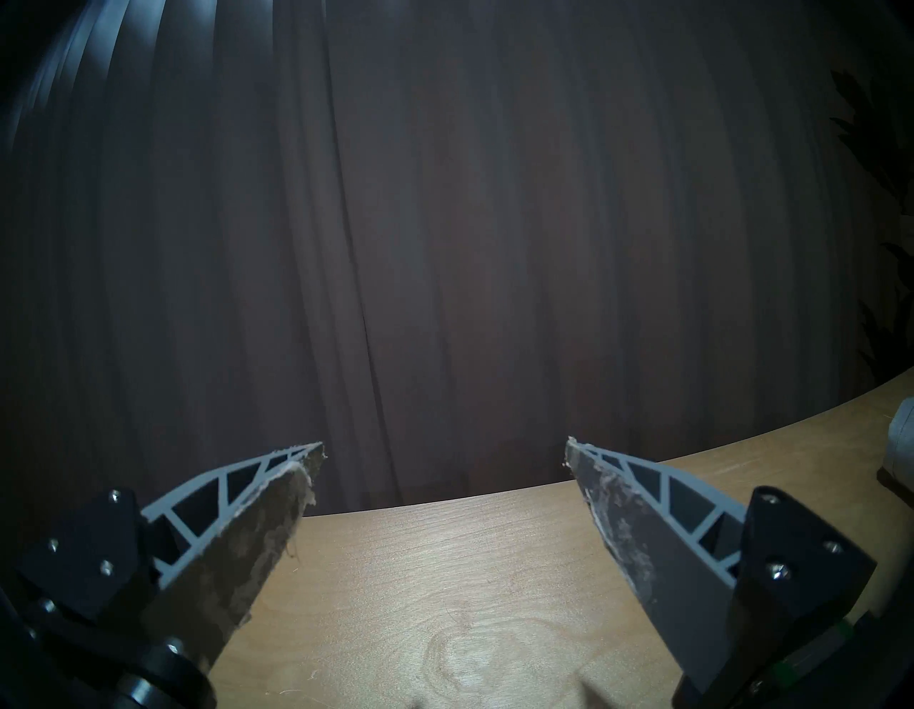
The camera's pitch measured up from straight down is 79°.
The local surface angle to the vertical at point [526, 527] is 90°.
